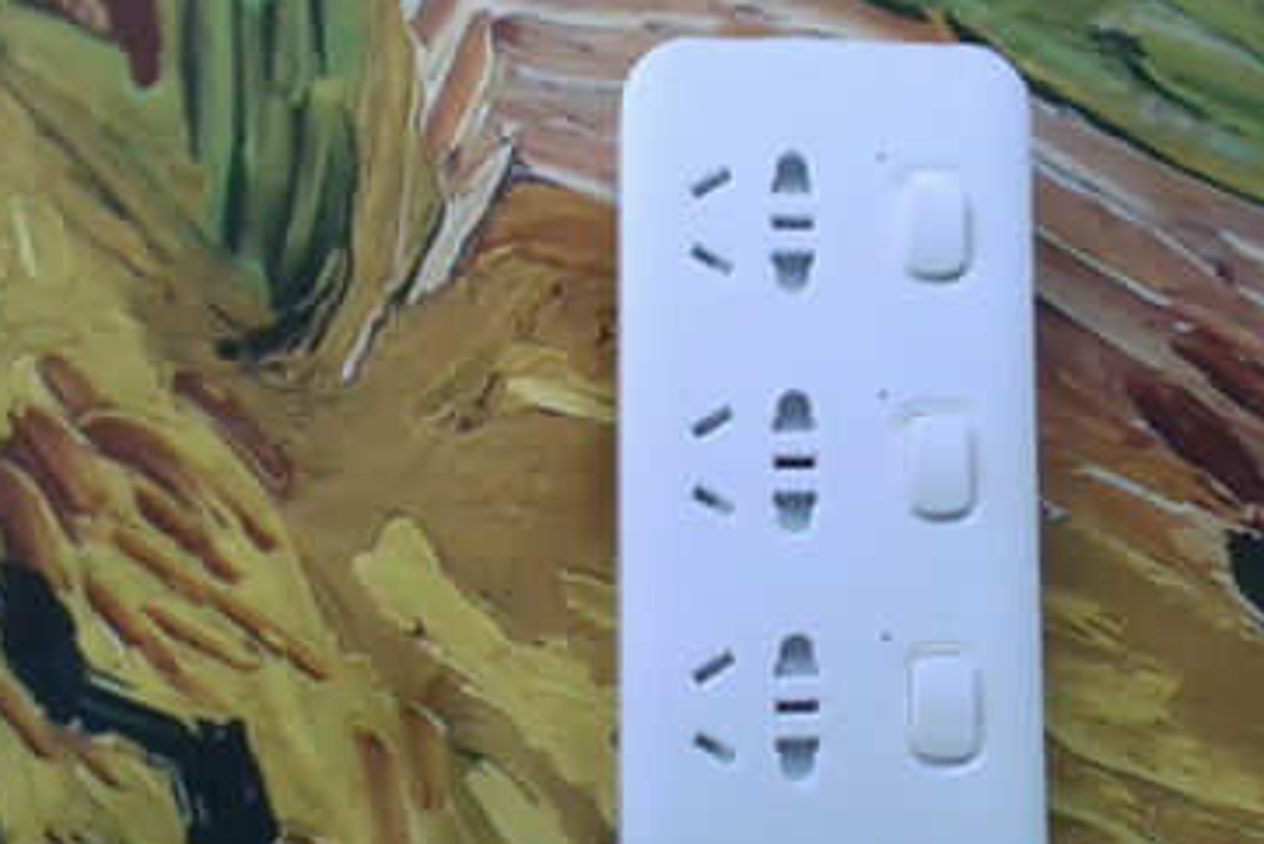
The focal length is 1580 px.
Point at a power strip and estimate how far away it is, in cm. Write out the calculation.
Position in the image: (831, 737)
Edge pixels: (621, 506), (1034, 506)
Apparent span = 1034 - 621 = 413 px
Real span ≈ 6.6 cm
Depth = focal length × real span / apparent span = 1580 × 6.6 / 413 = 25.2 cm
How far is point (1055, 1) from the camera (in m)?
0.31
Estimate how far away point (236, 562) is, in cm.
29.0
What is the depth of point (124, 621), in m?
0.29
